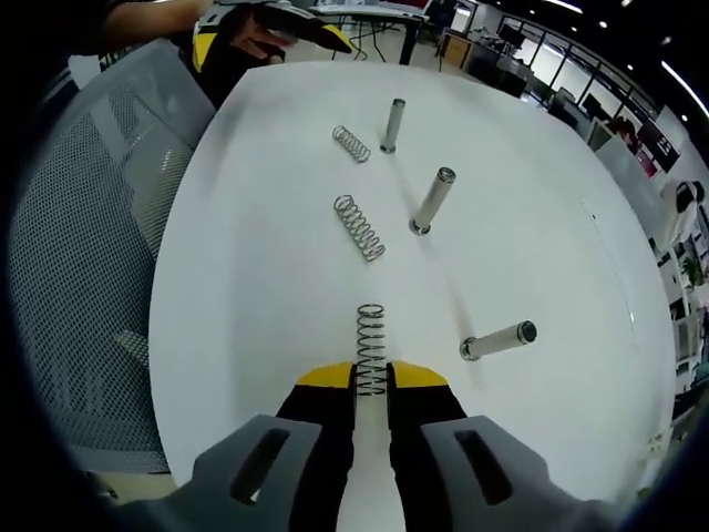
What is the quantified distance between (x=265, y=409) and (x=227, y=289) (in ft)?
0.262

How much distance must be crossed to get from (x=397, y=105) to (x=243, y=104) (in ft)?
0.816

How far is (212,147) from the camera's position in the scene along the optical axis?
204 millimetres

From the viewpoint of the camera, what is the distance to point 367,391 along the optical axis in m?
0.119

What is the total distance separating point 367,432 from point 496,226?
0.651 ft

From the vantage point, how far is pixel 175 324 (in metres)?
0.118

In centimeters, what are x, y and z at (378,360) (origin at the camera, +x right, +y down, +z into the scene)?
(0.8, 5.7, 12.9)

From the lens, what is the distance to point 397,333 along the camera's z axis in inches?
5.44

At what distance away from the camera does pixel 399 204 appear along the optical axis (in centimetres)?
18.8

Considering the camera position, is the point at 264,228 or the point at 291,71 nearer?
the point at 264,228

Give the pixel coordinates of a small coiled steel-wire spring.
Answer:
(370, 329)

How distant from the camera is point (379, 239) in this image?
0.553ft

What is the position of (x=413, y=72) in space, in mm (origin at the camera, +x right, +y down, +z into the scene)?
(116, -449, 410)

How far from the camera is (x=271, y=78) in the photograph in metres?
0.323

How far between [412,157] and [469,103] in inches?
11.66

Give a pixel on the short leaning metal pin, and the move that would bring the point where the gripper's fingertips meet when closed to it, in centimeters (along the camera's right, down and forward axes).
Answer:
(499,339), offset (6.8, -2.1, -1.9)

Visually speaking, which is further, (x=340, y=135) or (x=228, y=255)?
(x=340, y=135)

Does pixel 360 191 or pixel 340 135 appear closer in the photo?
pixel 360 191

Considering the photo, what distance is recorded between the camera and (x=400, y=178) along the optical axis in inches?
8.01
